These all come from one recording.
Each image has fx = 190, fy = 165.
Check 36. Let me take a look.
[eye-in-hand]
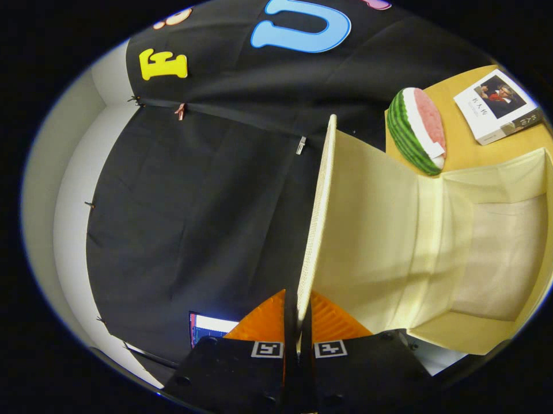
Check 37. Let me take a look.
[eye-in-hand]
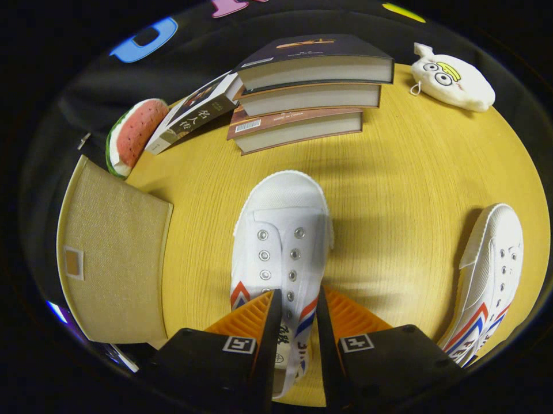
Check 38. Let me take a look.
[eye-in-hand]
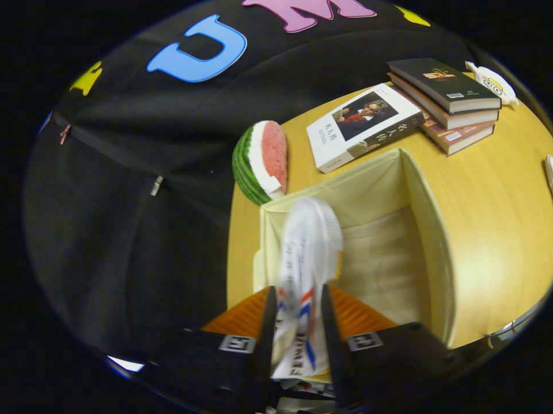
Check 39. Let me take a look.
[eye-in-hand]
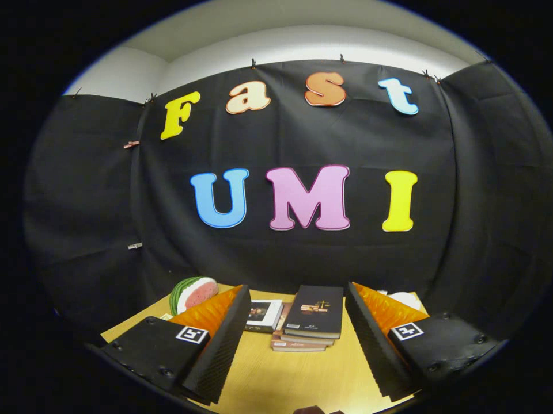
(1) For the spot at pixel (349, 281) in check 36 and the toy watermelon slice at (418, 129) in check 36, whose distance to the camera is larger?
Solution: toy watermelon slice at (418, 129) in check 36
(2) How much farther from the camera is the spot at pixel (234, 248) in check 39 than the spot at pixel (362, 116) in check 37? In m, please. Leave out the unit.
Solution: 0.771
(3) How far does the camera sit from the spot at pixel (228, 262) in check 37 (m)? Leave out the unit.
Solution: 0.211
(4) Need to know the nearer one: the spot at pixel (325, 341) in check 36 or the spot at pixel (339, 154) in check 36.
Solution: spot at pixel (325, 341) in check 36
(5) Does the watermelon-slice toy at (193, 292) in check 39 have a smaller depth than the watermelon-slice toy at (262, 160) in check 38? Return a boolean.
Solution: False
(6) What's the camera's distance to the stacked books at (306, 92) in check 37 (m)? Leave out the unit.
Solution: 0.175
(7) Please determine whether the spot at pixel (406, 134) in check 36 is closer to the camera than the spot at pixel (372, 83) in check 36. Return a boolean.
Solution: True
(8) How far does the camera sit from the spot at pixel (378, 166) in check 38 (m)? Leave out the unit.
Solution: 0.166
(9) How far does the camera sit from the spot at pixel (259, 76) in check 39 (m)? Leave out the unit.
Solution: 0.825
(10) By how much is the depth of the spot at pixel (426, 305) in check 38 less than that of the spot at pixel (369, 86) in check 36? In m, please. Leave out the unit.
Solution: 0.352
